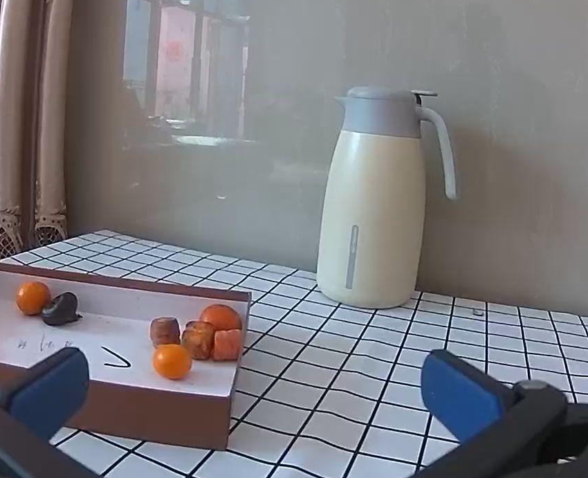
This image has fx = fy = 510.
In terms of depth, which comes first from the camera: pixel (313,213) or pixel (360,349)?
pixel (360,349)
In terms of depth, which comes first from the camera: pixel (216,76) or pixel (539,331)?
pixel (539,331)
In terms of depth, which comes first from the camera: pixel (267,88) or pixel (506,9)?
pixel (506,9)
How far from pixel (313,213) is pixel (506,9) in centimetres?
43.1 centimeters
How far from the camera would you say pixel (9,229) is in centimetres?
85.5 centimeters
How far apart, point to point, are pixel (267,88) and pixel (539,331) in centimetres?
54.1 centimeters
